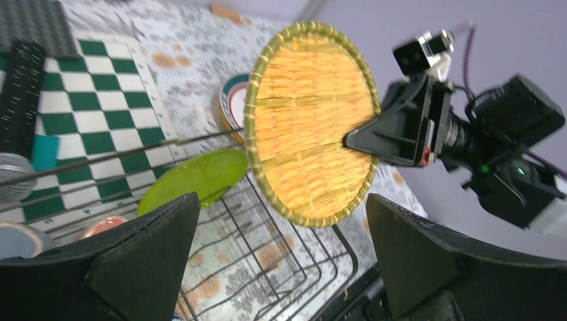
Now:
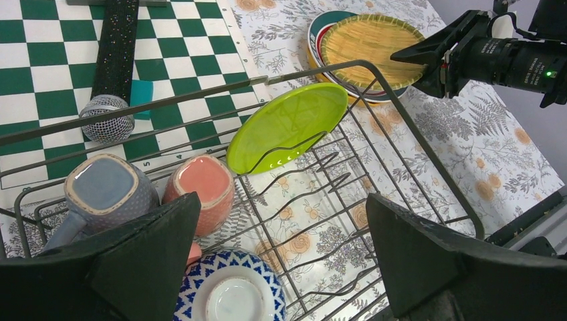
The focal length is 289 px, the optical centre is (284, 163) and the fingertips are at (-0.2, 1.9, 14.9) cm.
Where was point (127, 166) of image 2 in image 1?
[24, 228]
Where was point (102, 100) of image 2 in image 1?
[1, 160]
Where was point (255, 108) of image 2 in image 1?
[169, 164]
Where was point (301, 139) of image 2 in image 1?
[212, 190]
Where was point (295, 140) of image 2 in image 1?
[207, 191]
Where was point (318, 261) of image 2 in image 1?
[227, 301]
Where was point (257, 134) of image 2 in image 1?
[171, 186]
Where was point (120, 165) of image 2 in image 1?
[14, 229]
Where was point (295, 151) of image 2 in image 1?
[206, 202]
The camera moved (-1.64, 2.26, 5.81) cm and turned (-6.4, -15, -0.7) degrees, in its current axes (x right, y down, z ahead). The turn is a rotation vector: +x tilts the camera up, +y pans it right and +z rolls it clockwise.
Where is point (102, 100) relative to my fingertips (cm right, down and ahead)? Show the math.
In image 1: (1, 160)
Lens distortion: small
Without the rotation = (1, 160) rotated by (6.4, 15, 0.7) degrees = (120, 128)
Parallax in y = 128 − 100 = 28 px
Pixels from centre = 128 − 163 = -35 px
Depth = (focal length × move down − pixels from centre × move ahead) / parallax = (289 × 2.26 − (-35) × 5.81) / 28 = (653.14 − (-203.35)) / 28 = 856.49 / 28 = 30.6 cm
Right of the camera ≈ -19.6 cm
Down from the camera ≈ -6.8 cm
From the fingertips = (right, down, depth) − fingertips = (-19.6, -6.8, 30.6) − (-0.2, 1.9, 14.9) = (-19.4, -8.7, 15.7) cm
Between the fingers? no
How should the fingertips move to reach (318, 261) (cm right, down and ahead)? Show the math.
In image 1: (227, 301)
Lens distortion: small, but the shift is too small to rely on once the turn is undone
Estimated depth ≈ 35.1 cm
Right of the camera = (x − centre x) × depth / focal length = (318 − 284) × 35.1 / 289 = 4.1 cm
Down from the camera = (y − centre y) × depth / focal length = (261 − 163) × 35.1 / 289 = 11.9 cm
From the fingertips = (right, down, depth) − fingertips = (4.1, 11.9, 35.1) − (-0.2, 1.9, 14.9) = (4.3, 10.0, 20.2) cm
Between the fingers? no
